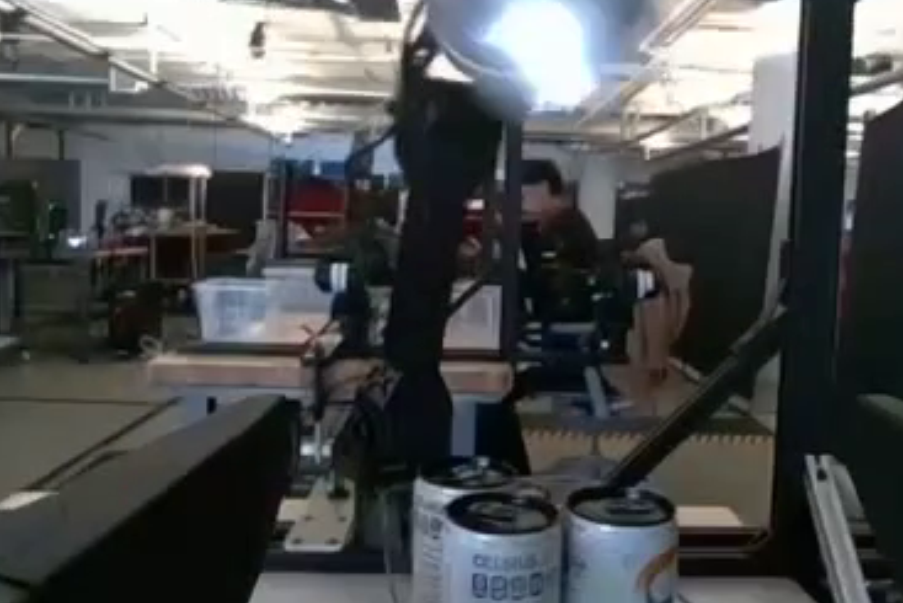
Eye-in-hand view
how far ahead along the gripper direction is the soda can at x=505, y=532
I need it in cm.
about 20.5 cm
What left-right and up-down translation of the end effector aligns it with the soda can at x=505, y=532, leaving depth alone? I need it in cm.
1.2 cm left, 16.8 cm down
